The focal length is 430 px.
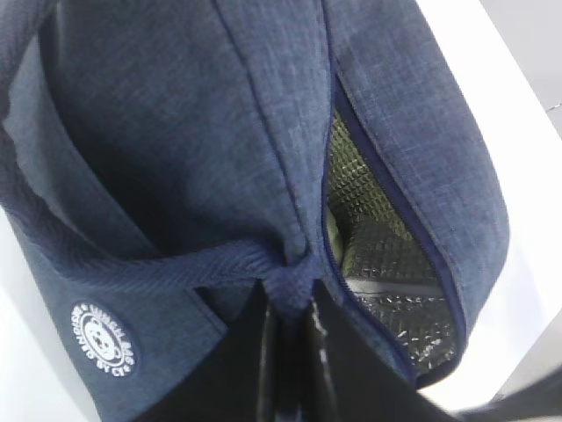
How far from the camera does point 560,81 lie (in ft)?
1.68

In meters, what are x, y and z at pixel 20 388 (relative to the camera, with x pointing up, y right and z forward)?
(-0.086, -0.117, 0.195)

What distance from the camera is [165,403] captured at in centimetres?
7.0

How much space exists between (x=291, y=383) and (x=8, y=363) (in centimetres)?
16.1

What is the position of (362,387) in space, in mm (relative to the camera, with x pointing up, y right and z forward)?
(-32, 14, 74)

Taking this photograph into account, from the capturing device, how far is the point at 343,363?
8.2 cm

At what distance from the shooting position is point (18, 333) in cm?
20.1

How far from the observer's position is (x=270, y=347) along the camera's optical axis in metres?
0.09

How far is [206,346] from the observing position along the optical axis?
5.04 inches

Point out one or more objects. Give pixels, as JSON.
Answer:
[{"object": "lunch bag", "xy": [220, 132]}, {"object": "round white emblem", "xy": [102, 338]}]

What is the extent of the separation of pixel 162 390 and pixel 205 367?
0.242 ft

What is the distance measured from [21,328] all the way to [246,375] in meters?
0.17

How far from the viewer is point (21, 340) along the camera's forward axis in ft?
0.66

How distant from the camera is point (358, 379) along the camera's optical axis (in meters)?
0.08
